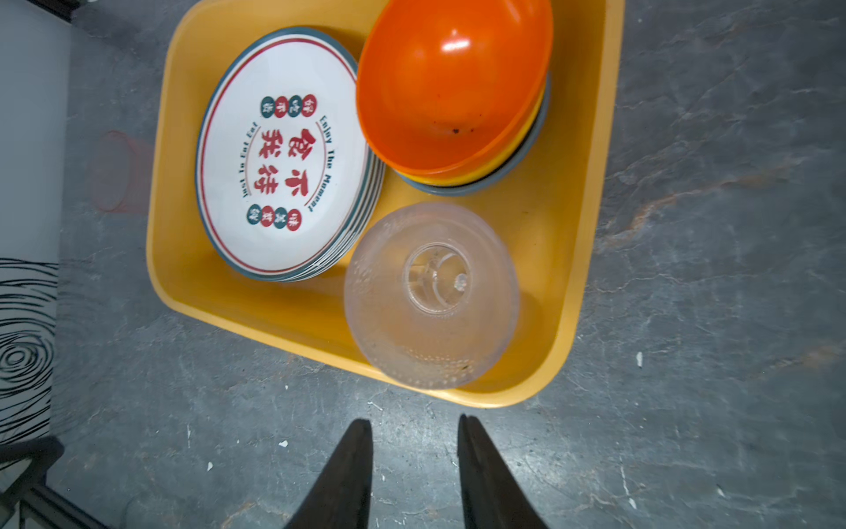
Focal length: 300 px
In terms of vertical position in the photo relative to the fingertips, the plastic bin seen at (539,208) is further up.
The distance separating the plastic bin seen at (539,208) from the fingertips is 17.6 cm.
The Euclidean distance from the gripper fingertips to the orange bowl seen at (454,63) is 18.7 cm.
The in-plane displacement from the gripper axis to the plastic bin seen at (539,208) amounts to 9.4 cm right and 2.4 cm up.
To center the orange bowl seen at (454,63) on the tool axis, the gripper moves 2.8 cm right and 10.8 cm up.
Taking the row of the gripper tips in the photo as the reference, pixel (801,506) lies below it.
